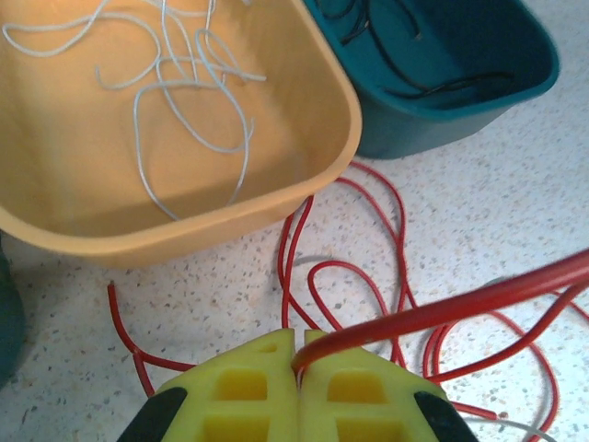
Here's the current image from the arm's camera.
Order the point at (x=494, y=145) and the point at (x=56, y=68) by distance to the camera: which is closest?

the point at (x=56, y=68)

Answer this for the image: the point at (x=153, y=113) closer to the camera than the point at (x=3, y=183)? True or false?

false

How far away from the viewer does the point at (x=329, y=218) sit?

roughly 22.1 centimeters

How far apart, point to point, are the point at (x=153, y=113) and the point at (x=316, y=310)?

roughly 15.3 centimeters

camera distance: the point at (x=386, y=165) less than the point at (x=316, y=310)? True or false?

false

